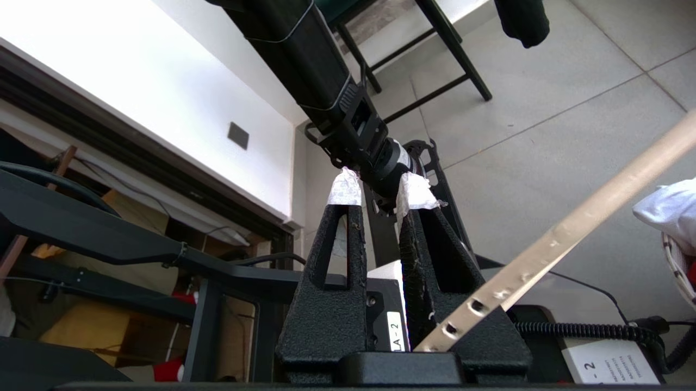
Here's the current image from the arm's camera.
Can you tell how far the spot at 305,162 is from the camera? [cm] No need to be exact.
~168 cm
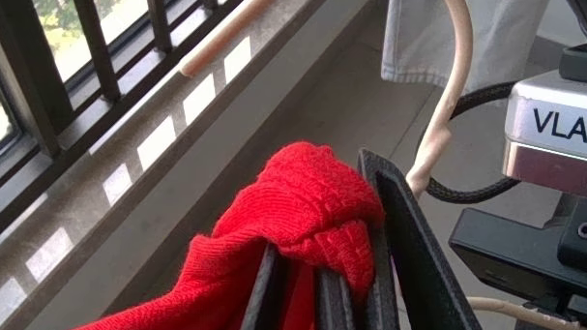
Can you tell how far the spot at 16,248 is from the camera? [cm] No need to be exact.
~87 cm
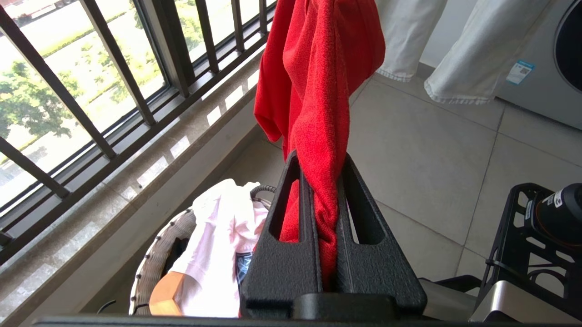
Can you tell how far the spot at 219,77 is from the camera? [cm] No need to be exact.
~91 cm
